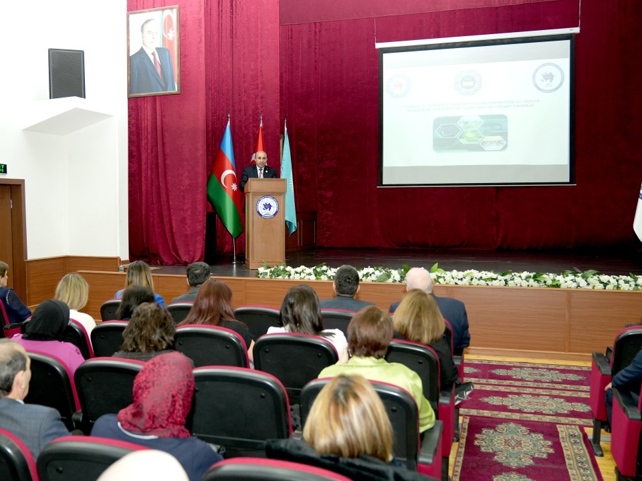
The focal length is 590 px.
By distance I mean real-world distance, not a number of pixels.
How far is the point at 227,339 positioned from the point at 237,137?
21.5 feet

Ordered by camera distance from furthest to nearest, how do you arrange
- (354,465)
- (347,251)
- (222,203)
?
(347,251) → (222,203) → (354,465)

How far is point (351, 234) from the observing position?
11.1m

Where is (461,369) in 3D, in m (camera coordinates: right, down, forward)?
(0.85, 0.78, 3.64)

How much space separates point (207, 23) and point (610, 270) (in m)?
6.29

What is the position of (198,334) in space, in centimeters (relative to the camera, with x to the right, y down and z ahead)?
(-58, 44, 276)

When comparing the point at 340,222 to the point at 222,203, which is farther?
the point at 340,222

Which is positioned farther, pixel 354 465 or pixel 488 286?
pixel 488 286

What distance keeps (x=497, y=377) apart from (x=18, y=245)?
614 centimetres

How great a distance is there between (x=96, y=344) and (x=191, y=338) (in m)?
0.69

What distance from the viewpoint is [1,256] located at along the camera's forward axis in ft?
24.1

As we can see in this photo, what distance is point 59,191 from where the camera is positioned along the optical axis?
8.11 m

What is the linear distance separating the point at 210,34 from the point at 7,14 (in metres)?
2.69

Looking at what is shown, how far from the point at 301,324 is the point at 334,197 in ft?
27.3

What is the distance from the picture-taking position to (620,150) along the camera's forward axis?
382 inches

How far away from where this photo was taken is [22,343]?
2.69m

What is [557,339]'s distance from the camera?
17.7ft

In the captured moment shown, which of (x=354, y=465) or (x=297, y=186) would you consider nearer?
(x=354, y=465)

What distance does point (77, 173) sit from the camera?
26.6ft

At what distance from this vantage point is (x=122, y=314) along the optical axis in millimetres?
3364

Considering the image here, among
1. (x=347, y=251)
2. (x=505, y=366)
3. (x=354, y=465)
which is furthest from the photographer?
(x=347, y=251)

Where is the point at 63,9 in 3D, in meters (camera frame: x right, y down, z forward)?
(-3.47, -3.12, 7.82)

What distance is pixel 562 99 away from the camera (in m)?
8.42
